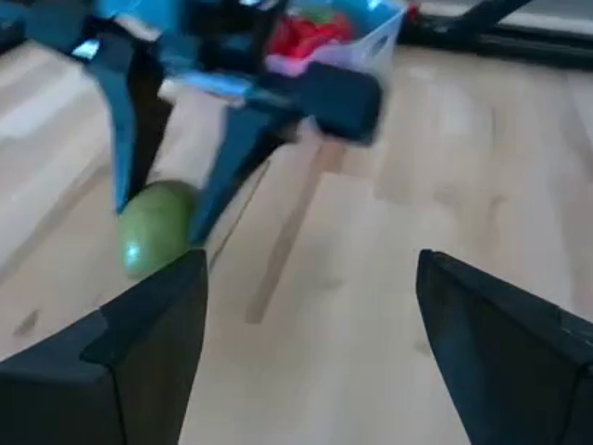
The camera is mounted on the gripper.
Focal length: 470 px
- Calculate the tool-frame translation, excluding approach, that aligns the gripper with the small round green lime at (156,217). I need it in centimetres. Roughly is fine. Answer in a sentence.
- To line the gripper up with the small round green lime at (156,217) in its own frame, it should move 7 cm to the left and 4 cm down.
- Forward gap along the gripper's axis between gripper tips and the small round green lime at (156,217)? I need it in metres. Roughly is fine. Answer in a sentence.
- Counting only the direction the gripper points, the small round green lime at (156,217) is ahead of the jaw tips by 0.12 m.
